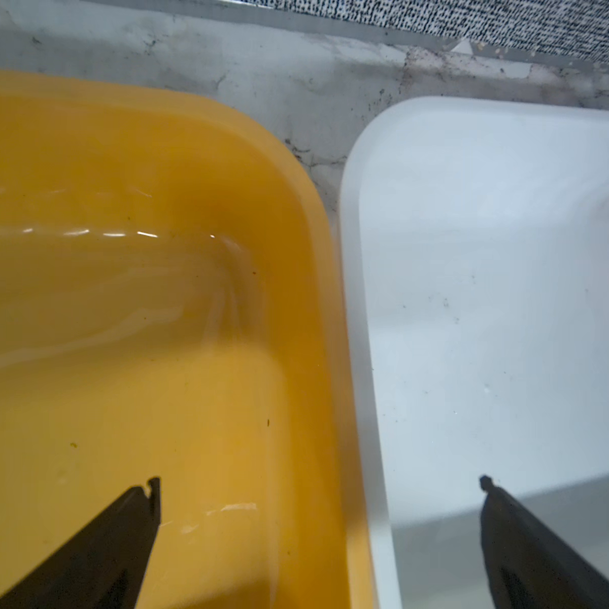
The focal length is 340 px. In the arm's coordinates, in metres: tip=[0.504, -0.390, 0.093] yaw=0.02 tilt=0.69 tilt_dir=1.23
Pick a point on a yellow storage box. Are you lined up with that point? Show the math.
Yellow storage box: pixel (74, 158)
Going straight down, the gripper lands at: (266, 446)
Gap right in the image ≈ -0.081 m
Gap up in the image ≈ 0.108 m
Image right, in the arm's axes = (cos(yaw), sin(yaw)) = (cos(0.02), sin(0.02)) = (1.000, 0.020)
Image up, in the arm's axes = (-sin(yaw), cos(yaw)) = (-0.020, 1.000)
Move = gap right * image right + gap up * image up = -0.081 * (1.000, 0.020) + 0.108 * (-0.020, 1.000) = (-0.083, 0.106) m
Target = tip + move = (0.504, -0.390) + (-0.083, 0.106) = (0.421, -0.284) m
Length of the move = sqrt((-0.083)^2 + 0.106^2) = 0.135 m
Lined up (within 0.02 m)? 0.135 >= 0.02, so no
